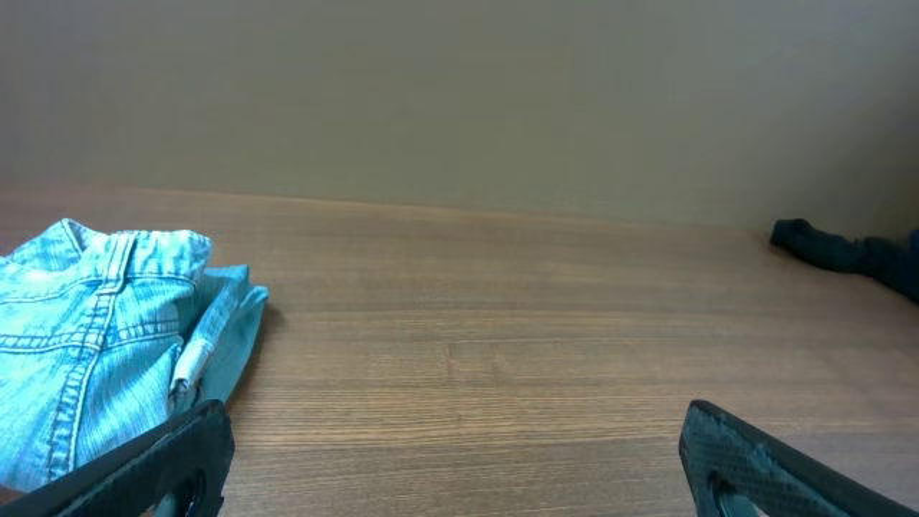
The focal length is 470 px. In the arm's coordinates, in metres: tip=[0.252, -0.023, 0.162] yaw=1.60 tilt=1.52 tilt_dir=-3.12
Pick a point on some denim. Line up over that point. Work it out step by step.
Denim: pixel (129, 323)
Where the gripper would land: below the image
Gap right in the image ~ -0.169 m
Gap up in the image ~ 0.138 m
Image right, in the arm's axes = (cos(yaw), sin(yaw)) = (cos(1.60), sin(1.60)) = (-0.029, 1.000)
Image up, in the arm's axes = (-sin(yaw), cos(yaw)) = (-1.000, -0.029)
Move = gap right * image right + gap up * image up = -0.169 * (-0.029, 1.000) + 0.138 * (-1.000, -0.029) = (-0.133, -0.173) m
New position = tip + move = (0.252, -0.023) + (-0.133, -0.173) = (0.119, -0.196) m
Distance to move = sqrt((-0.133)**2 + (-0.173)**2) = 0.218 m
Lined up already (within 0.02 m)? 0.218 >= 0.02, so no
